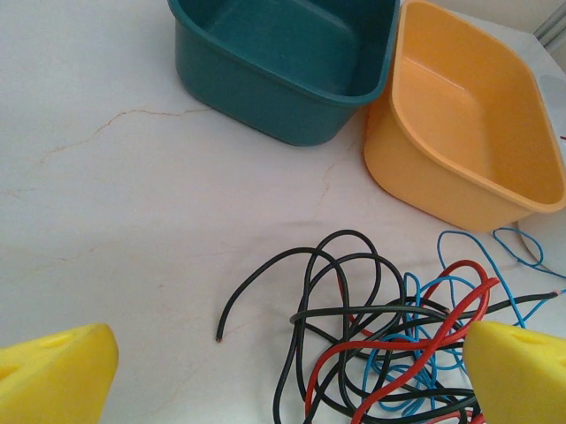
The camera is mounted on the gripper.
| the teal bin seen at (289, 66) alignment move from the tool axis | Right 0.1 in and up 2.1 in. |
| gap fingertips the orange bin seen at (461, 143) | 13.6 in. |
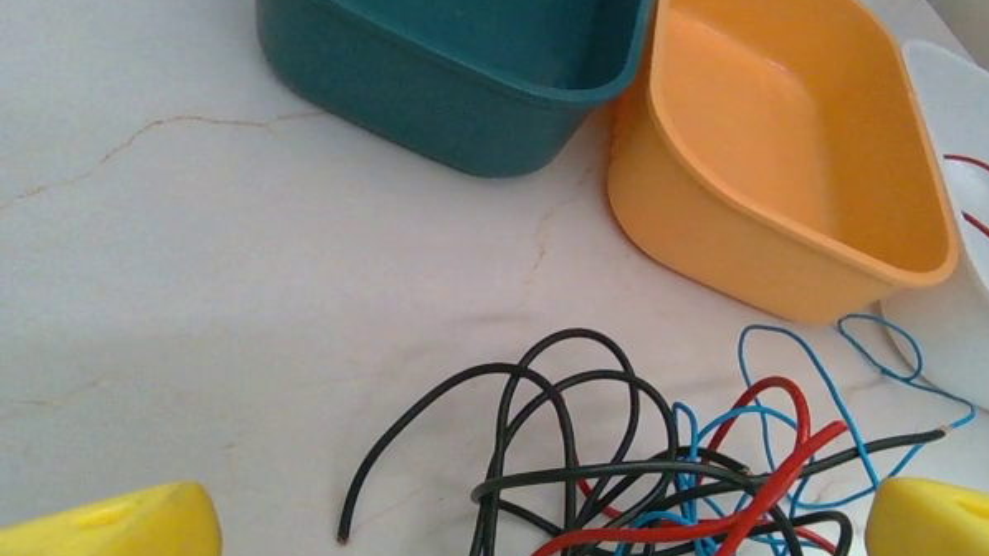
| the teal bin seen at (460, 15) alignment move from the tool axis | Left 1.6 in and up 1.8 in. |
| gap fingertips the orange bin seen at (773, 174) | 13.0 in. |
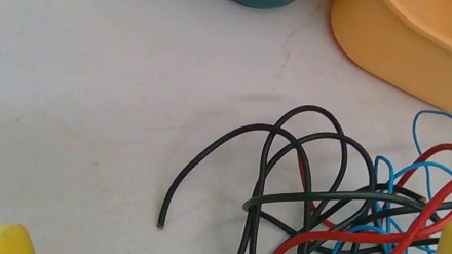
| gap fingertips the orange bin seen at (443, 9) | 13.8 in. |
